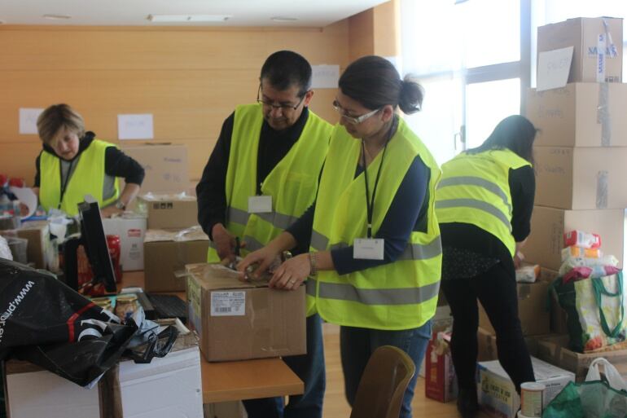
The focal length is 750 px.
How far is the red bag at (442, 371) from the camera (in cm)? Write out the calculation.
Opposite edges: (438, 331), (442, 402)
Actual size ≈ 36.0 cm
Apparent size = √((442 - 438)² + (402 - 331)²) = 71 px
Distance from the camera = focal length × actual size / apparent size = 750 × 36.0 / 71 = 380.3 cm
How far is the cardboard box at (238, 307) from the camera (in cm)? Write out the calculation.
Opposite edges: (188, 312), (306, 312)
Actual size ≈ 29.9 cm
Apparent size = 306 - 188 = 118 px
Distance from the camera = focal length × actual size / apparent size = 750 × 29.9 / 118 = 190.0 cm
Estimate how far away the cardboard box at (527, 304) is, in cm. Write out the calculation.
Opposite edges: (479, 308), (549, 308)
Actual size ≈ 35.2 cm
Apparent size = 549 - 479 = 70 px
Distance from the camera = focal length × actual size / apparent size = 750 × 35.2 / 70 = 377.1 cm
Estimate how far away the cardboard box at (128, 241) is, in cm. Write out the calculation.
Opposite edges: (126, 213), (125, 271)
Actual size ≈ 24.9 cm
Apparent size = √((126 - 125)² + (271 - 213)²) = 58 px
Distance from the camera = focal length × actual size / apparent size = 750 × 24.9 / 58 = 322.0 cm
